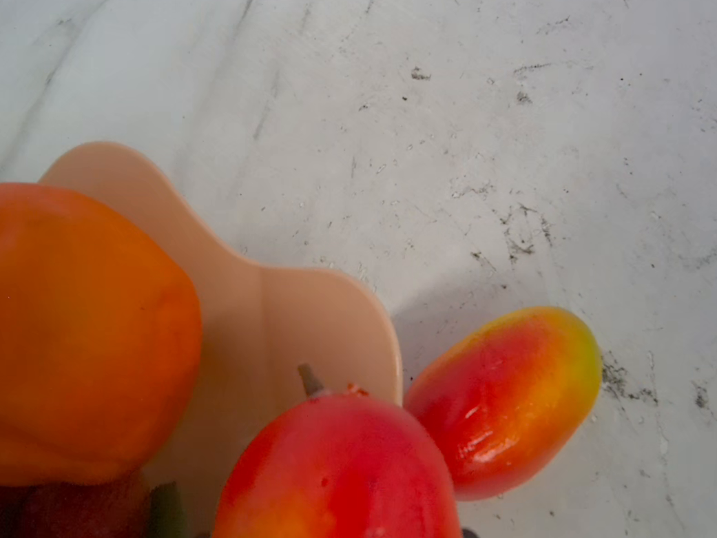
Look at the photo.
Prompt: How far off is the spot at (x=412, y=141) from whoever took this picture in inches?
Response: 9.5 in

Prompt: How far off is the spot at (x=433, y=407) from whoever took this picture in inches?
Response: 5.7 in

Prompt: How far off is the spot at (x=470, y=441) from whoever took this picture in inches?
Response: 5.5 in

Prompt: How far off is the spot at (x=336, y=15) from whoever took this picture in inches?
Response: 10.9 in

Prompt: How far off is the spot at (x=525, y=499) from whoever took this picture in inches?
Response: 6.7 in

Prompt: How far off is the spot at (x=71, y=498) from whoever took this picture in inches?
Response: 4.6 in

